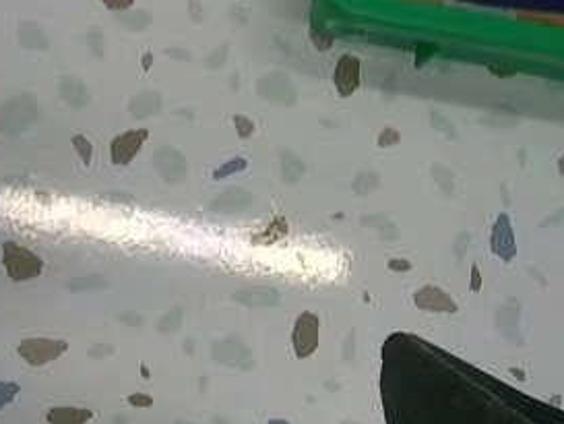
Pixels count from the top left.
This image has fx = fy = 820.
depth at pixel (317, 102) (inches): 14.9
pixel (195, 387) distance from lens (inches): 13.7
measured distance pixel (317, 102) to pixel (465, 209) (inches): 3.3
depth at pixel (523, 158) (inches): 15.7
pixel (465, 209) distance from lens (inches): 15.3
